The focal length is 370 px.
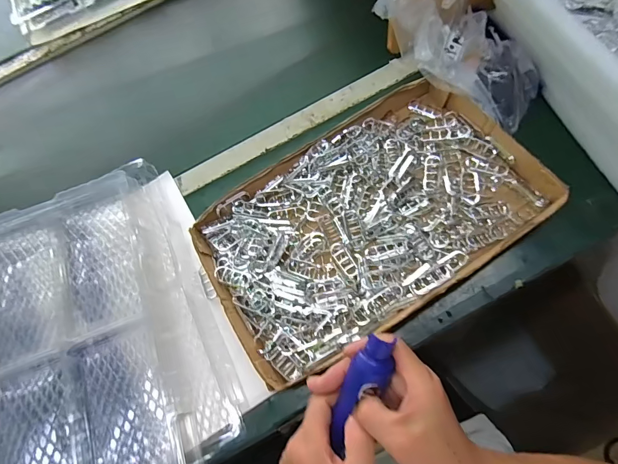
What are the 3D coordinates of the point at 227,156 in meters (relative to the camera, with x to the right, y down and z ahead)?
(-0.129, -0.120, 0.586)

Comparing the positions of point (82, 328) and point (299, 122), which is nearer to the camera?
point (82, 328)

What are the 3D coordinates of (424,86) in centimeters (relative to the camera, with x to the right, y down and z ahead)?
(17.5, -22.2, 56.2)

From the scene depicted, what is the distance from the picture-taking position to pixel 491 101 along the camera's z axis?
51.7 cm

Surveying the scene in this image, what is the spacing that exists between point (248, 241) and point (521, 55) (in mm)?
467

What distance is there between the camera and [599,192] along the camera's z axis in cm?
47.9

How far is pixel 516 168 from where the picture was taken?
1.608 ft

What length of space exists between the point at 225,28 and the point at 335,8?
255 millimetres

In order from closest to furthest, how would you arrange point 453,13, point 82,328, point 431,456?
point 431,456 < point 82,328 < point 453,13

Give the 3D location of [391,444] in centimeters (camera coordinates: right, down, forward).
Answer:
(6.8, 17.6, 30.6)

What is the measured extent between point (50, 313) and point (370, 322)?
0.409 m

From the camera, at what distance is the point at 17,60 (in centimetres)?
74.3

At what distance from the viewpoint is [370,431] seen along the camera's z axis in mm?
313

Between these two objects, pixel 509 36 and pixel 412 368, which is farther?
pixel 509 36

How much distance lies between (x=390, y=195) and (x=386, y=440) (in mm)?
302

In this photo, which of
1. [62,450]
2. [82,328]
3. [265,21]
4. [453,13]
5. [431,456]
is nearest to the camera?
[431,456]

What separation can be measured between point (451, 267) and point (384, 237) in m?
0.089

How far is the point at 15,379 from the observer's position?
444 mm

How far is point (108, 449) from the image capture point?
405 millimetres

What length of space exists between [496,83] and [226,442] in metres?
0.581

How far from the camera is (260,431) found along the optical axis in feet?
1.427

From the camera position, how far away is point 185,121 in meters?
0.897

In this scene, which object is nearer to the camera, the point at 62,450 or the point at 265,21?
the point at 62,450
